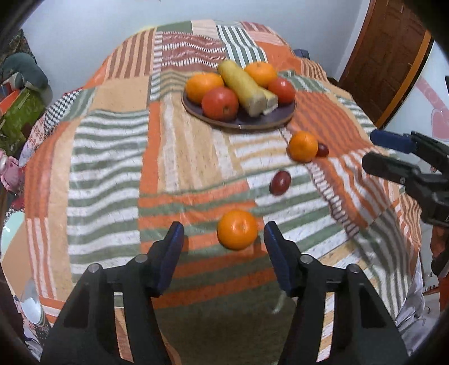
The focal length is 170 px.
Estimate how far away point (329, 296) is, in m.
0.102
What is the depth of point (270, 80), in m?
0.252
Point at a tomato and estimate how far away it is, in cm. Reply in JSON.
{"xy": [220, 102], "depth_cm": 20.2}
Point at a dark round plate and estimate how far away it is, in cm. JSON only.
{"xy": [283, 114], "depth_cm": 23.9}
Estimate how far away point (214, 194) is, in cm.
17.7
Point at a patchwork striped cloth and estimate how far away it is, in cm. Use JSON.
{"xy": [126, 165], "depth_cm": 18.9}
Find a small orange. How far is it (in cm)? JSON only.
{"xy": [237, 230], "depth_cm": 13.2}
